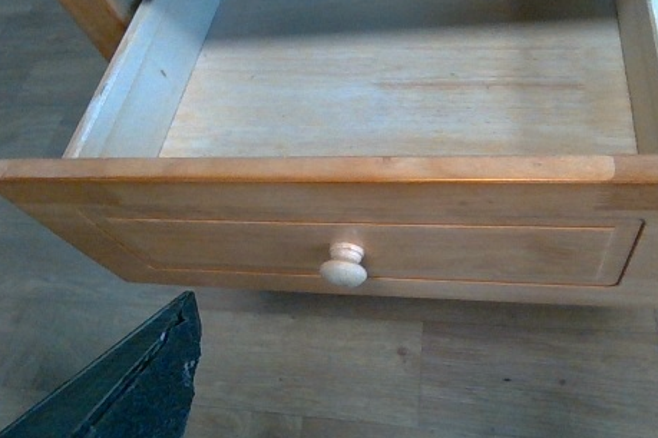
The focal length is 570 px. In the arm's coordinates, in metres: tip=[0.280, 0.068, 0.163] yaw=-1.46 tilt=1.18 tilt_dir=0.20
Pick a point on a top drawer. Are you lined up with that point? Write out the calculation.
Top drawer: at (387, 92)
Where the gripper would land, going straight down: below the picture
Offset right in the picture ≈ -0.041 m
Offset up in the picture ≈ 0.255 m
Picture right, in the arm's axes = (cos(yaw), sin(yaw)) = (cos(-1.46), sin(-1.46)) = (0.111, -0.994)
Picture up, in the arm's axes = (-sin(yaw), cos(yaw)) = (0.994, 0.111)
Move = offset right × picture right + offset up × picture up = -0.041 × (0.111, -0.994) + 0.255 × (0.994, 0.111) = (0.249, 0.069) m
Target = tip + move = (0.280, 0.068) + (0.249, 0.069) = (0.529, 0.137) m
Length of the move = √(0.249² + 0.069²) = 0.258 m
Lined up (within 0.02 m)? 0.258 ≥ 0.02, so no
